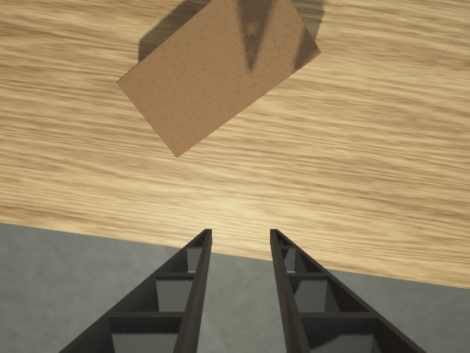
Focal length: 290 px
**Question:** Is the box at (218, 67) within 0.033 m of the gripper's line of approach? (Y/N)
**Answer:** N

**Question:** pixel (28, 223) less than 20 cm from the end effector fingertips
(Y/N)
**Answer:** N

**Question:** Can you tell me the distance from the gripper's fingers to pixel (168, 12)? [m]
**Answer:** 0.202 m

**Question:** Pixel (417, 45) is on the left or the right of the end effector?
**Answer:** Right

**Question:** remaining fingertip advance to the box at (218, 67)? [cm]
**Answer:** 10.2 cm

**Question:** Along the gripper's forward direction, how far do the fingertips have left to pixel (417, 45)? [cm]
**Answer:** 14.2 cm

